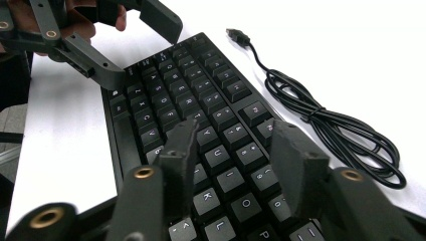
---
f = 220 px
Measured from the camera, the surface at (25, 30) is 5.3 in away.
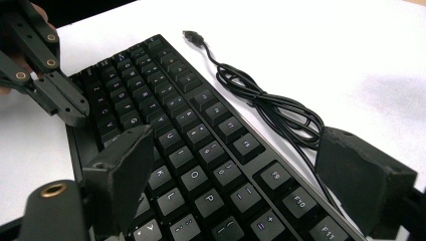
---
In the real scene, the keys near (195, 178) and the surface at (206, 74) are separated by 5.1 in, point to point.
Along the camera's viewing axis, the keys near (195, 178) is 5.4 in out.
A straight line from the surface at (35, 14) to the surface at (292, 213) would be 9.1 in long.
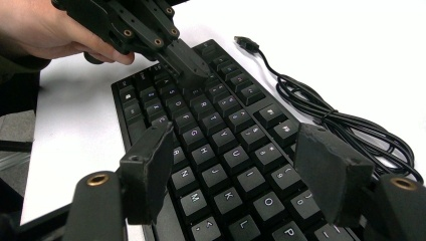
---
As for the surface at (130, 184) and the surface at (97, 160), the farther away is the surface at (97, 160).
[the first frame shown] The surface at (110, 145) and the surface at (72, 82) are 5.7 in apart.
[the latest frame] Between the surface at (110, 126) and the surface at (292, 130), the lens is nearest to the surface at (292, 130).
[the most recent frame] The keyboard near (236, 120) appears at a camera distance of 6.6 in.
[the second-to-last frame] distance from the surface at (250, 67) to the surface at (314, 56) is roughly 2.6 in
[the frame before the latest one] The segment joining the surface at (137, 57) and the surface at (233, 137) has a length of 5.9 in.
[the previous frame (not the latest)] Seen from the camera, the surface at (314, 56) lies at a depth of 8.9 in.
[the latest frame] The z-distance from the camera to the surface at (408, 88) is 7.3 in.
